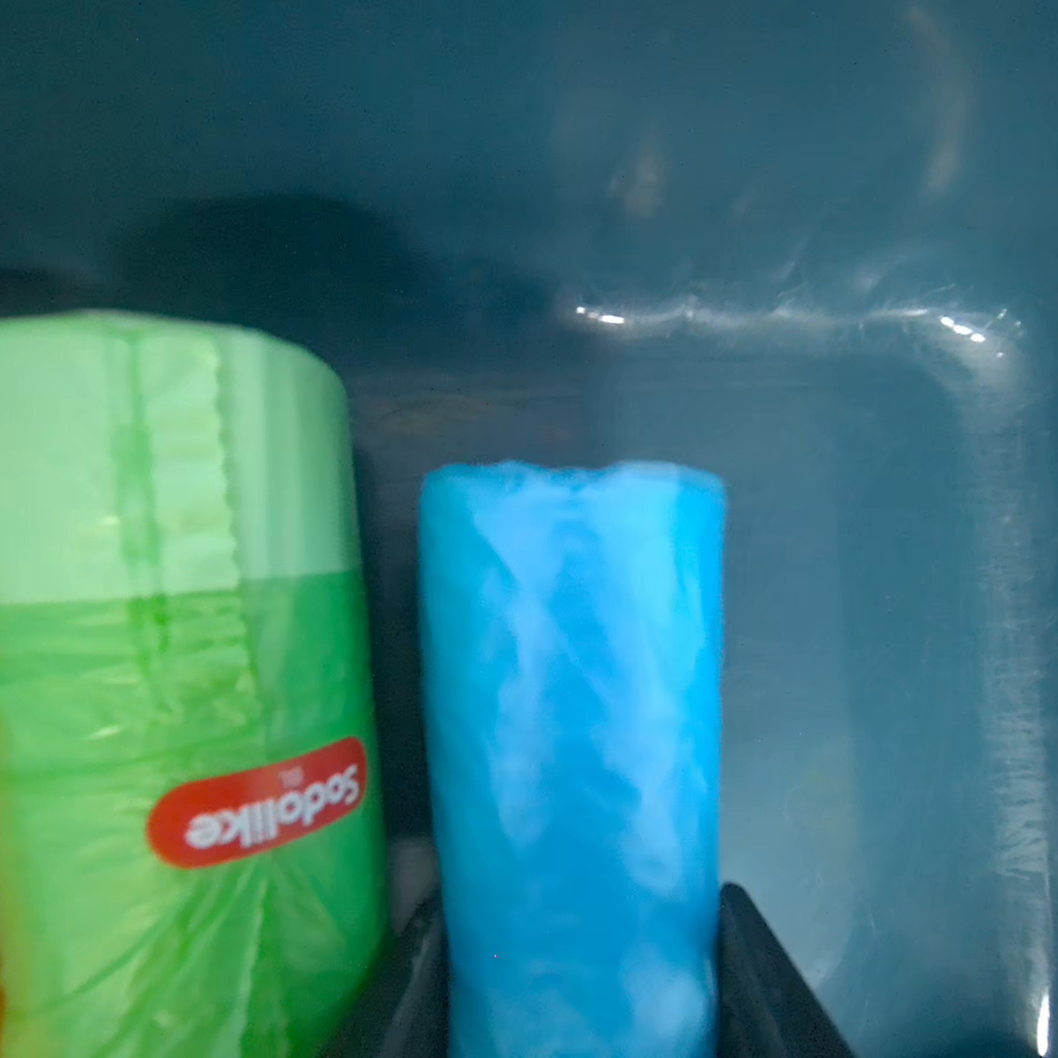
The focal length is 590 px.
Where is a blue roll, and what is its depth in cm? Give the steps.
Position in the image: (568, 563)
Edges: (429, 760), (718, 760)
Apparent size = 718 - 429 = 289 px
True size ≈ 3.9 cm
Distance from the camera = focal length × true size / apparent size = 590 × 3.9 / 289 = 8.0 cm
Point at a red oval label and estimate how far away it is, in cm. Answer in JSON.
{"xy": [227, 817], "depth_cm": 6.6}
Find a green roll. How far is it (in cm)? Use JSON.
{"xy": [138, 457], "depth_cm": 6.4}
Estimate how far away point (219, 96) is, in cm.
6.9
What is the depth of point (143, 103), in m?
0.07
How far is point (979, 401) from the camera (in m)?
0.13
